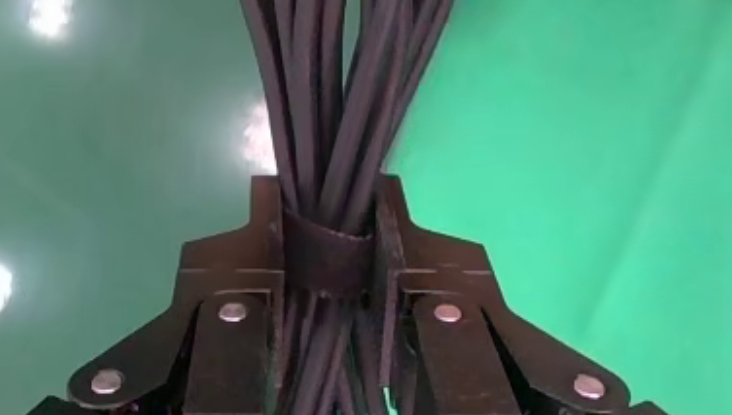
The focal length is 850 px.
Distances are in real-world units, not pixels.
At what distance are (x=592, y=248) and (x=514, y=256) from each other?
0.109 ft

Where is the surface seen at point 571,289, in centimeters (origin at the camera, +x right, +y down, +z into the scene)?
(8.2, 3.3, 35.4)

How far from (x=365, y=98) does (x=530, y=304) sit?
9.32 inches

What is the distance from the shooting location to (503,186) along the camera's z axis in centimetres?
36.3

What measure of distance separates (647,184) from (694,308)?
0.05 metres

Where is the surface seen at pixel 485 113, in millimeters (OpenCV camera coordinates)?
(49, -39, 363)

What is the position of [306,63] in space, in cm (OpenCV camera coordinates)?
(-1.1, -2.5, 14.6)

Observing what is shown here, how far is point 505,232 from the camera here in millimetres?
365

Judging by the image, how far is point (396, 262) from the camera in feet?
0.46

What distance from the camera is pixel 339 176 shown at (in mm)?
149

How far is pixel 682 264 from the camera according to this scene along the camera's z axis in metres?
0.33

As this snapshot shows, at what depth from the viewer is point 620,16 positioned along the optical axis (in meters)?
0.33

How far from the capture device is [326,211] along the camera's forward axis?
152 millimetres

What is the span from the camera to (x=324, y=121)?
0.15m

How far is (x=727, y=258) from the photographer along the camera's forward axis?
0.32 meters
